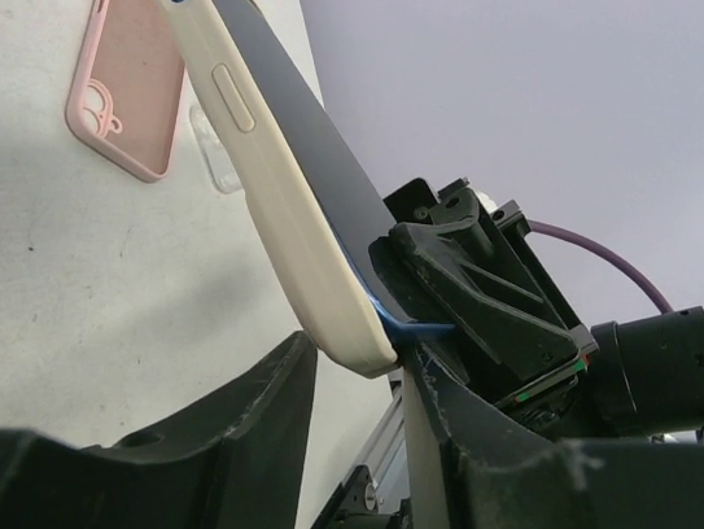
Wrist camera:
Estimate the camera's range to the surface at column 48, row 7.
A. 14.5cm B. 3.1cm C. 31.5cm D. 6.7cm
C.
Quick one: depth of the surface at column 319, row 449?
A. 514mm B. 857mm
A.
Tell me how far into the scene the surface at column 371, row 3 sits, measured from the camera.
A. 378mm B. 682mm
B.
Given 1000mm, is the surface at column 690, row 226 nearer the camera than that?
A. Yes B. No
A.
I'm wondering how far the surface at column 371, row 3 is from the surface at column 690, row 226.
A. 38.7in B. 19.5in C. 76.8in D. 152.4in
B.
